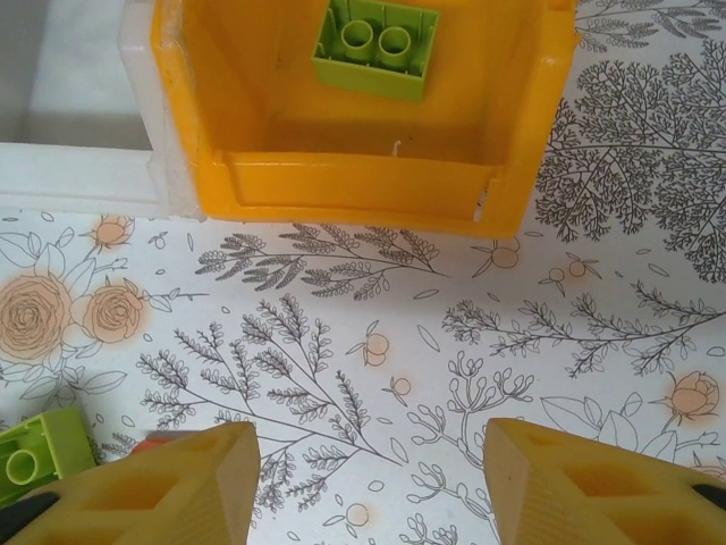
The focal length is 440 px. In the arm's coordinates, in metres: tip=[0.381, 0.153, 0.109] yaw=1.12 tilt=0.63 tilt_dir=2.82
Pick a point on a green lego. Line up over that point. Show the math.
Green lego: at (40, 455)
Going straight down, the gripper lands at: (389, 397)
Offset right in the picture ~ -0.138 m
Offset up in the picture ~ -0.019 m
Picture right, in the arm's axes = (cos(yaw), sin(yaw)) = (cos(1.12), sin(1.12)) = (0.436, 0.900)
Picture up, in the arm's axes = (-sin(yaw), cos(yaw)) = (-0.900, 0.436)
Move = offset right * picture right + offset up * picture up = -0.138 * (0.436, 0.900) + (-0.019) * (-0.900, 0.436) = (-0.043, -0.132) m
New position = tip + move = (0.381, 0.153) + (-0.043, -0.132) = (0.338, 0.021) m
Distance to move = sqrt((-0.043)**2 + (-0.132)**2) = 0.139 m
Already lined up (within 0.02 m)? 0.139 >= 0.02, so no
